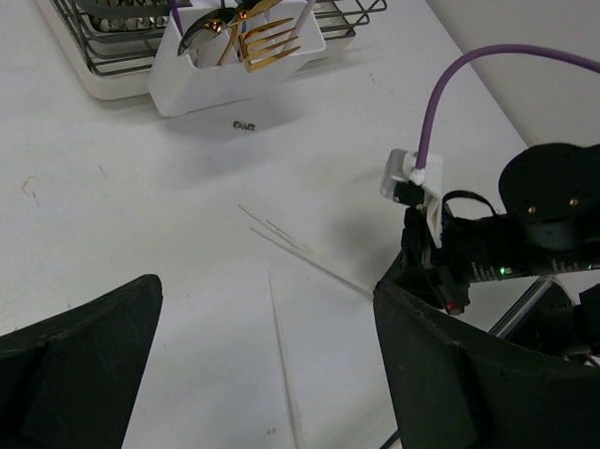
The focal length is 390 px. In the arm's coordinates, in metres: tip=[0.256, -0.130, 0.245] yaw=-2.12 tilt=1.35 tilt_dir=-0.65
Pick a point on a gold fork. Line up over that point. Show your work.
Gold fork: at (266, 44)
Going straight down, the gripper lands at: (166, 364)
Error right in the picture ≈ 0.017 m
Error up in the picture ≈ 0.210 m
Picture right, in the arm's axes = (cos(yaw), sin(yaw)) = (cos(-2.12), sin(-2.12)) = (-0.522, -0.853)
Picture up, in the arm's axes = (-sin(yaw), cos(yaw)) = (0.853, -0.522)
Move = error right × picture right + error up × picture up = 0.017 × (-0.522, -0.853) + 0.210 × (0.853, -0.522) = (0.170, -0.124) m
Target = tip + move = (0.256, -0.130) + (0.170, -0.124) = (0.426, -0.254) m
Length of the move = √(0.170² + (-0.124)²) = 0.210 m
Already lined up (within 0.02 m)? 0.210 ≥ 0.02, so no
